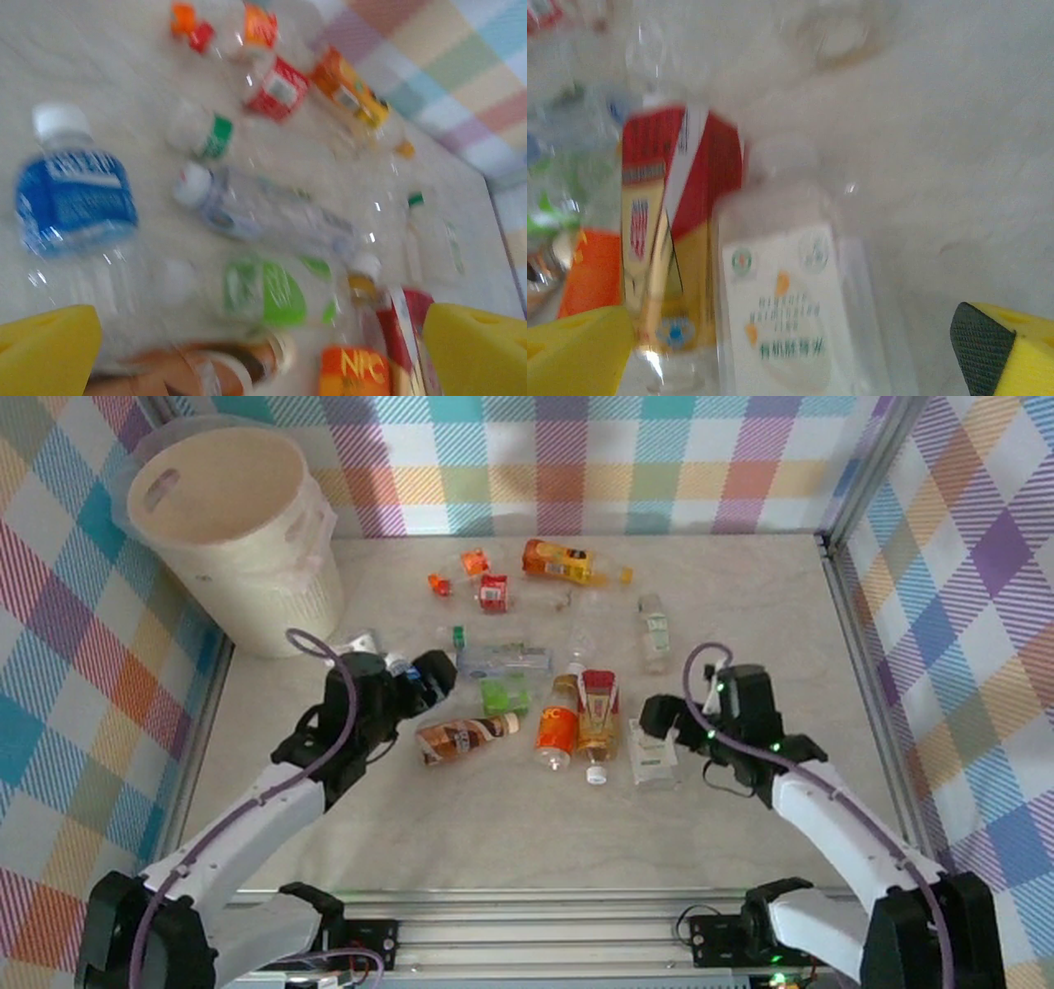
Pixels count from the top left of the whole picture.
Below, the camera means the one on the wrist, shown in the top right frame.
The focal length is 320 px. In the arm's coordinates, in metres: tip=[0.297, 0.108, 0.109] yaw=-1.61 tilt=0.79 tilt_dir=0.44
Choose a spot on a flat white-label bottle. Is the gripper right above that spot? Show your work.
Flat white-label bottle: pixel (790, 314)
Where the gripper would land: (843, 305)
Error right in the picture ≈ -0.024 m
Error up in the picture ≈ -0.005 m
Picture right, in the arm's axes = (cos(yaw), sin(yaw)) = (cos(-1.61), sin(-1.61)) = (-0.039, -0.999)
Picture up, in the arm's axes = (-sin(yaw), cos(yaw)) = (0.999, -0.039)
Move = error right * picture right + error up * picture up = -0.024 * (-0.039, -0.999) + (-0.005) * (0.999, -0.039) = (-0.004, 0.024) m
Goal = tip + move = (0.297, 0.108) + (-0.004, 0.024) = (0.293, 0.132) m
Distance to move = sqrt((-0.004)^2 + 0.024^2) = 0.024 m
Lined up (within 0.02 m)? 0.024 >= 0.02, so no
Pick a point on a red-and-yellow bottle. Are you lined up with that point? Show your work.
Red-and-yellow bottle: pixel (667, 231)
Where the gripper would land: (843, 305)
Error right in the picture ≈ -0.092 m
Error up in the picture ≈ 0.036 m
Picture right, in the arm's axes = (cos(yaw), sin(yaw)) = (cos(-1.61), sin(-1.61)) = (-0.039, -0.999)
Picture up, in the arm's axes = (-sin(yaw), cos(yaw)) = (0.999, -0.039)
Move = error right * picture right + error up * picture up = -0.092 * (-0.039, -0.999) + 0.036 * (0.999, -0.039) = (0.040, 0.091) m
Goal = tip + move = (0.297, 0.108) + (0.040, 0.091) = (0.337, 0.199) m
Distance to move = sqrt(0.040^2 + 0.091^2) = 0.099 m
Lined up (within 0.02 m)? 0.099 >= 0.02, so no
